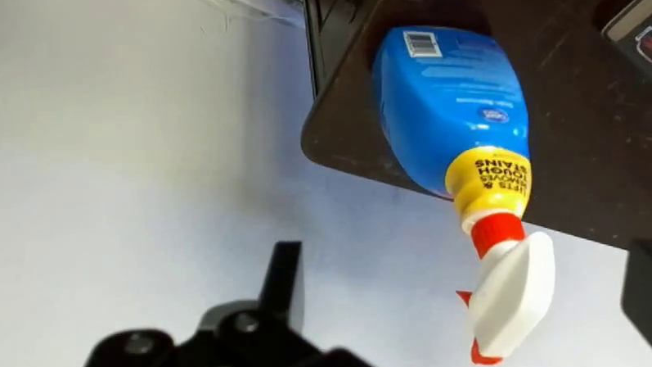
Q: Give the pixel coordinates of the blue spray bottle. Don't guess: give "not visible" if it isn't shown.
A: (454, 109)
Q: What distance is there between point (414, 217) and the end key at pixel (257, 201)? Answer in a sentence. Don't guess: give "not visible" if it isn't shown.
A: not visible
